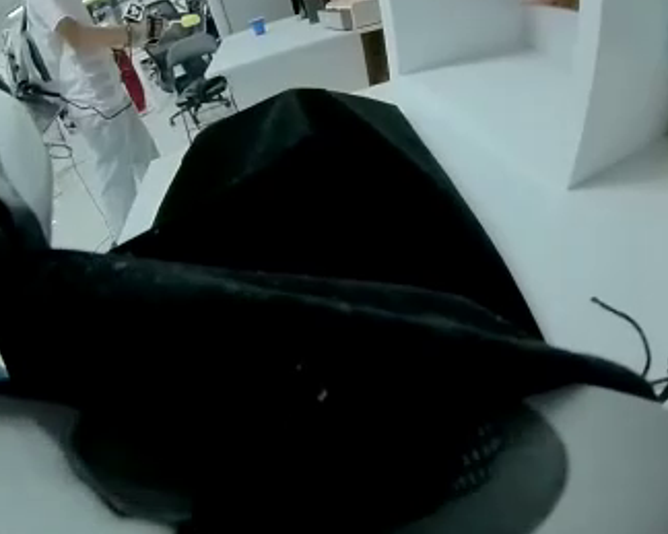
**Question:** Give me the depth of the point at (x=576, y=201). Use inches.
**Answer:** 7.3in

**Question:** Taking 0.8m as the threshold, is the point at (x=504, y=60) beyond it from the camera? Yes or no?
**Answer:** No

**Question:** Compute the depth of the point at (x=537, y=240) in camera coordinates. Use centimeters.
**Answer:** 17.9cm

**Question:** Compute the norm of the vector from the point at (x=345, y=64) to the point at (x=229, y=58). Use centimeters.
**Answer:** 41.1cm

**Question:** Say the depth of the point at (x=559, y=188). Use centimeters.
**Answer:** 19.5cm

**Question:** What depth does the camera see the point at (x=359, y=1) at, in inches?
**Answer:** 28.4in

